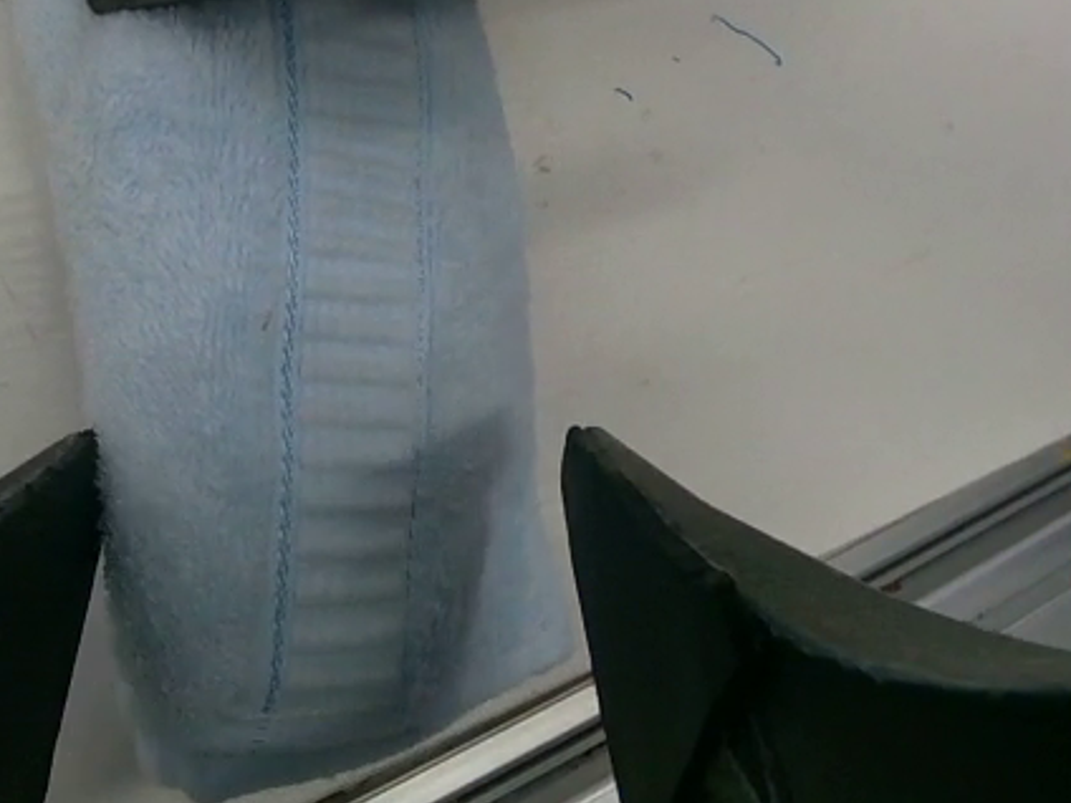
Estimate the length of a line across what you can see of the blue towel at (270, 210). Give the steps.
Physical span ≈ 7.2 cm
Edges: (63, 244), (515, 170)
Span in pixels = √((515 − 63)² + (244 − 170)²) = 458 px
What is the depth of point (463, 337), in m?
0.151
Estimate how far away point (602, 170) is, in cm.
24.1
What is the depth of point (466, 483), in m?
0.152
